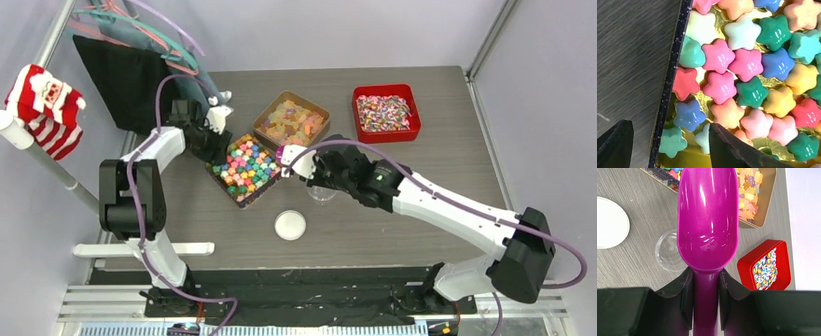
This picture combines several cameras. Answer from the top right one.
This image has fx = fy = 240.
what is distance of the candies @ (767,66) to the camera
(Unit: centimeters) Answer: 16.8 cm.
What's the actual width across the candies @ (767,66) in centimeters? Answer: 2.2 cm.
